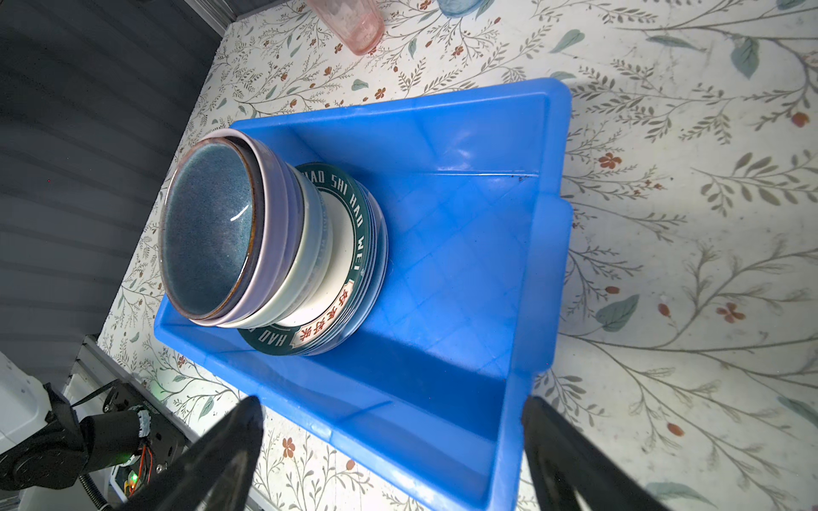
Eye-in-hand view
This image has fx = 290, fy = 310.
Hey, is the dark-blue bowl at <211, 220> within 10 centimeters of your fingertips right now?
no

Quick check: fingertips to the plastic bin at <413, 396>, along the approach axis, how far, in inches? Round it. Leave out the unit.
4

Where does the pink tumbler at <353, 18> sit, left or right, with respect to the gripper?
left

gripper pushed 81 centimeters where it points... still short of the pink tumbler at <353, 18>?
no

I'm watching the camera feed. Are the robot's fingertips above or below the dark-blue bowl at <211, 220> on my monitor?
below

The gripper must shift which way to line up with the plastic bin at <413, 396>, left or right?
right

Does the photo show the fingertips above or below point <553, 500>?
above

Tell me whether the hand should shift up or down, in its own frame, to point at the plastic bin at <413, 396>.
down

